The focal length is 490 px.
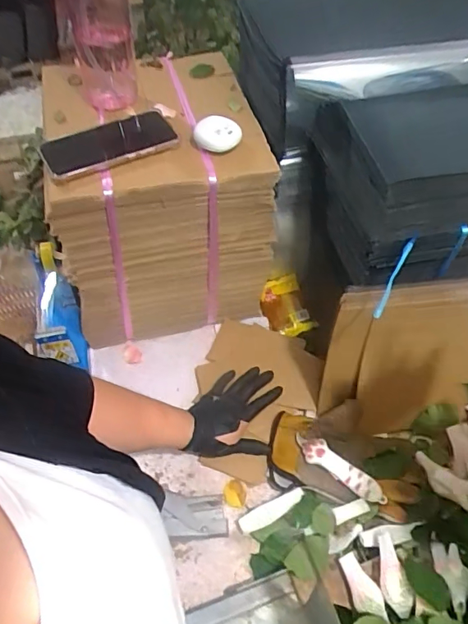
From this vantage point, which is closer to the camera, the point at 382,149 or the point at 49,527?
the point at 49,527

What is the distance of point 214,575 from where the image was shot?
581mm

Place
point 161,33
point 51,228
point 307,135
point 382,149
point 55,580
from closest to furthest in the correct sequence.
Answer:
1. point 55,580
2. point 51,228
3. point 307,135
4. point 382,149
5. point 161,33

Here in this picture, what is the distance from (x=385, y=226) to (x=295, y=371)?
0.285 m

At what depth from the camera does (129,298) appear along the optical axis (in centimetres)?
69.4

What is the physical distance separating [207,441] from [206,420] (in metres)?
0.027

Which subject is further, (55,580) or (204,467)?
(204,467)

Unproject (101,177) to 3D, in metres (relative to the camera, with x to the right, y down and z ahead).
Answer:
(-0.153, -0.155, 0.561)

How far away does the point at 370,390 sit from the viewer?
64.8 cm

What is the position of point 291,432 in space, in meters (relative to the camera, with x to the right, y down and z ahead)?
(0.080, 0.167, 0.675)

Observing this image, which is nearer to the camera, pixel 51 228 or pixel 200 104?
pixel 51 228

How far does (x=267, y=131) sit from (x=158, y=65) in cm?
19.1

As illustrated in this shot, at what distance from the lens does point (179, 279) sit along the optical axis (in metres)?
0.696

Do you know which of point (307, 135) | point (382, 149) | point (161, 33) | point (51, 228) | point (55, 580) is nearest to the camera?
point (55, 580)

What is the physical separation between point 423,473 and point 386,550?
0.397 feet

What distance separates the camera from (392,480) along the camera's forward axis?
2.070 feet

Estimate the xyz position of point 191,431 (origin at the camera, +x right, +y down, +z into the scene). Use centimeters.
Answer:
(-5.4, 15.3, 62.3)

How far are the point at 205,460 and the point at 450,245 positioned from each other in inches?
16.44

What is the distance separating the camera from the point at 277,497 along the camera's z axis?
0.620 m

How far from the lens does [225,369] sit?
74.4 centimetres

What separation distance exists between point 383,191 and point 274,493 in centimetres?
40.2

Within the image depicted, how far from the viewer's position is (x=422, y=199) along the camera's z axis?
1.688 ft

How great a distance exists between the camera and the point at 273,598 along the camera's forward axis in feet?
1.787
